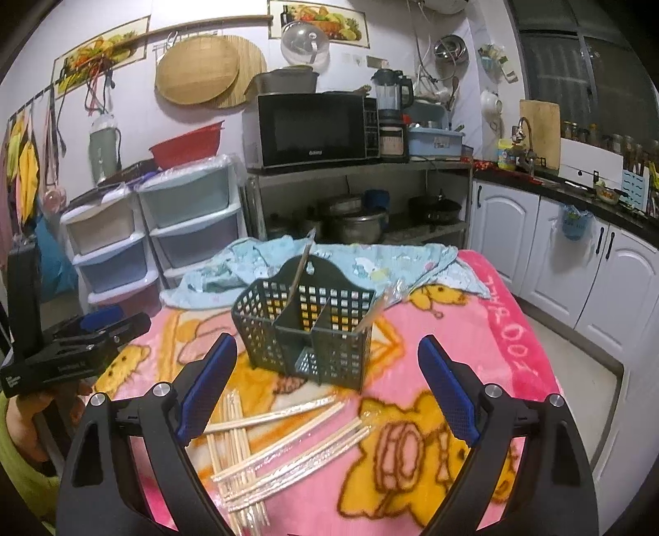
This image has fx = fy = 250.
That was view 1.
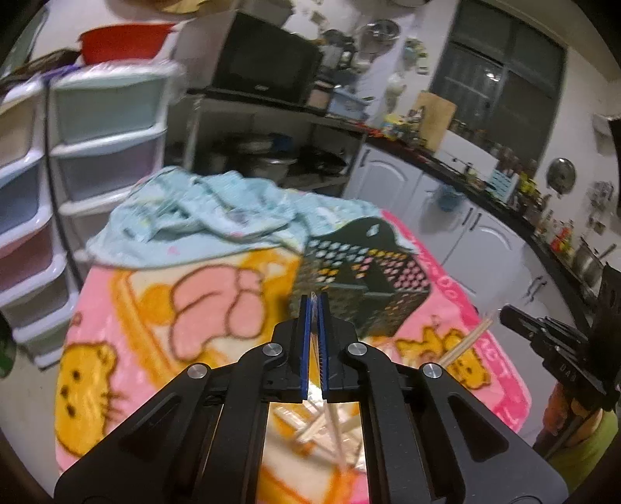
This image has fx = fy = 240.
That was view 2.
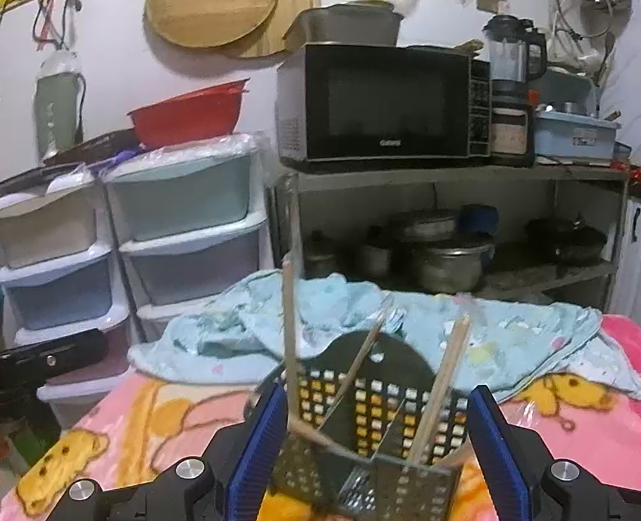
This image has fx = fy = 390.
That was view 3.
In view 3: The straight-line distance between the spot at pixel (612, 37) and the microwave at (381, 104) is 130.6 cm.
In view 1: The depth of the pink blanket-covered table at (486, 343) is 35.3 cm.
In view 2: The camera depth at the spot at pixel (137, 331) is 22.7 cm.
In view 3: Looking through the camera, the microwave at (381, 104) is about 78.5 cm away.
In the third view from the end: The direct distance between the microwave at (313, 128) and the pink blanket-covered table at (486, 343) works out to 79.6 cm.
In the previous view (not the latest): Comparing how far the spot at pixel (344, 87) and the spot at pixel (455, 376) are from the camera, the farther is the spot at pixel (344, 87).
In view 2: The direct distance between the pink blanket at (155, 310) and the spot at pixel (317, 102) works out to 99.0 cm.
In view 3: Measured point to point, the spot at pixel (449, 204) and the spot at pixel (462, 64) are 61.0 cm apart.
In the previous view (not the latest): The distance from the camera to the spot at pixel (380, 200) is 152.2 cm.
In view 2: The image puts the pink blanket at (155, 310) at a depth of 26.1 cm.
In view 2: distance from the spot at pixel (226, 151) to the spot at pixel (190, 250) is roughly 70.3 cm
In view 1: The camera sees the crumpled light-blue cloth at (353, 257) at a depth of 60.0 cm.
